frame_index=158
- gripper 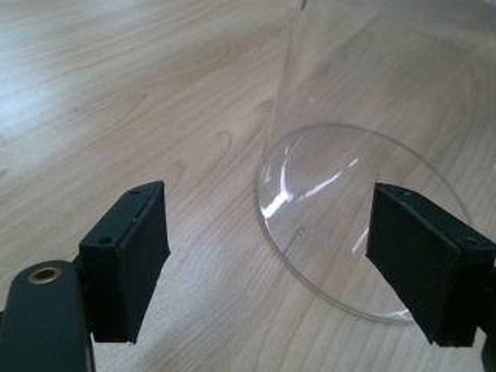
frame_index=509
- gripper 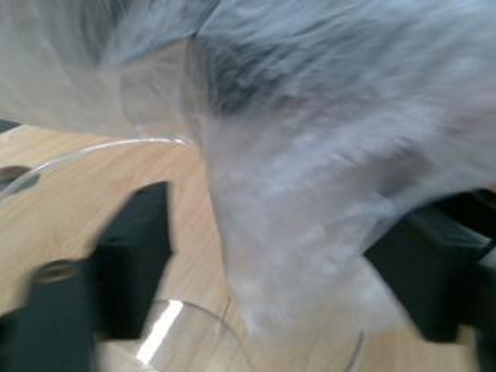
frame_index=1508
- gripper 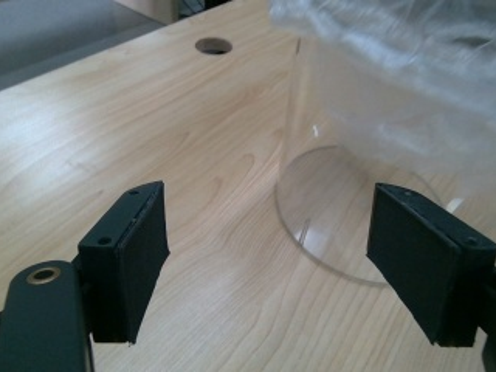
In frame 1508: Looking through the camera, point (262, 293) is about 22.1 cm away.
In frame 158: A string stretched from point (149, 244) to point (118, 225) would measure 1.3 cm.
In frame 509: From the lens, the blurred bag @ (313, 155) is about 8.3 cm away.
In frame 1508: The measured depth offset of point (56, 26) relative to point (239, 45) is 133.9 cm.
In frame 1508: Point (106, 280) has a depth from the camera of 6.8 cm.
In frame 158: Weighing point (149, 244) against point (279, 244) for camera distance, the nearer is point (149, 244).
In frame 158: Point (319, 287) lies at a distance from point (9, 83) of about 23.0 cm.
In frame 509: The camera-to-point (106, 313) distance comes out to 7.2 cm.
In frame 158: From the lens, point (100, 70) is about 23.8 cm away.
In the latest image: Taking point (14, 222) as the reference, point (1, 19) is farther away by 153.4 cm.
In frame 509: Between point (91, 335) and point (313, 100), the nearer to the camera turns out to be point (91, 335).
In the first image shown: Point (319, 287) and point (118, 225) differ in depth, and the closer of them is point (118, 225).
